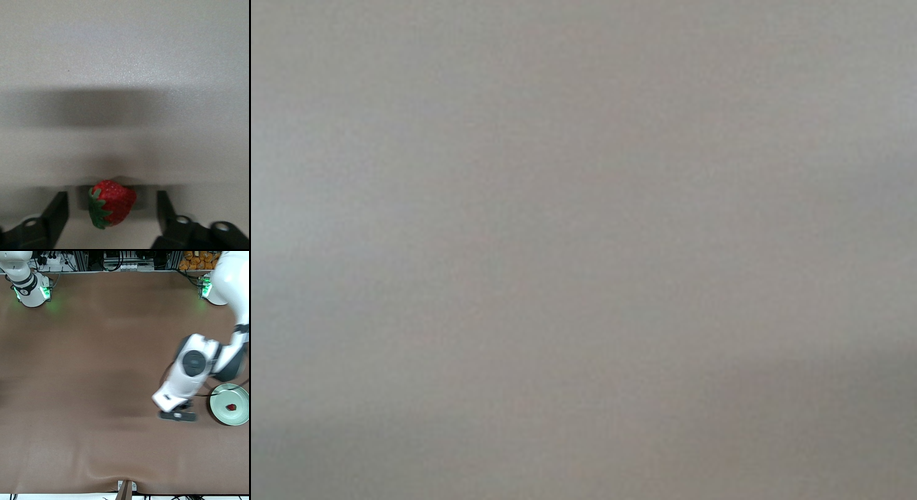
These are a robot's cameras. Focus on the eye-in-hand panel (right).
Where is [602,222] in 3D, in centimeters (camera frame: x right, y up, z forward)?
(0.7, 0.9, 33.2)

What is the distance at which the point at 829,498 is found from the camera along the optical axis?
33.0 cm

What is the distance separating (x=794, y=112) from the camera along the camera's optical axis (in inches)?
12.85

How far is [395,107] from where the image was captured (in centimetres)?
33.5

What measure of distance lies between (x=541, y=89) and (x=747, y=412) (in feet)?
0.436

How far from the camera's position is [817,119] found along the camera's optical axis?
32.6 cm

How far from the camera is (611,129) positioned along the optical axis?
1.084ft

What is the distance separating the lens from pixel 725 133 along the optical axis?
1.076ft

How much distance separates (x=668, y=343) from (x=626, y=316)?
0.057 ft

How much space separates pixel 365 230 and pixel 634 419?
115 millimetres

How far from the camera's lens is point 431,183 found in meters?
0.335

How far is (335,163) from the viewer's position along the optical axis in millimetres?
337

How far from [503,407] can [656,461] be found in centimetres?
5.7

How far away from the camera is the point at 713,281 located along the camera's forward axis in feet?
1.082

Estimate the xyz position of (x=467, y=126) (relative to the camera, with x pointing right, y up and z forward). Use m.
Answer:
(-0.040, 0.043, 0.333)

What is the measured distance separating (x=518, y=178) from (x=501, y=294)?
0.041 m

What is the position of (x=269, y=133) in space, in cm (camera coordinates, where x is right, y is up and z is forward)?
(-10.9, 4.0, 33.8)

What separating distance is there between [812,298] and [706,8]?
0.350ft
